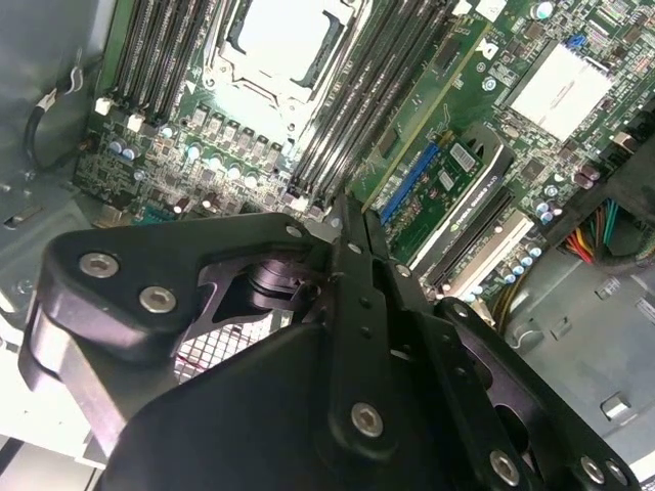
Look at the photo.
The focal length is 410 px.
For point (92,172) and point (115,110), which is farther from the camera?
[a] point (92,172) [b] point (115,110)
a

How much distance separates the camera from point (112,97)?
[a] 5.9 centimeters [b] 24.5 centimeters [c] 12.0 centimeters [d] 50.2 centimeters
b

Point (178,169) further away than point (166,61)?
[a] Yes [b] No
a

What's the distance from my viewpoint to point (550,325)?
[a] 27.3 centimeters [b] 47.3 centimeters [c] 15.7 centimeters [d] 81.9 centimeters
a

camera to point (175,198) distance pls
[a] 48.8 centimeters [b] 29.0 centimeters
b

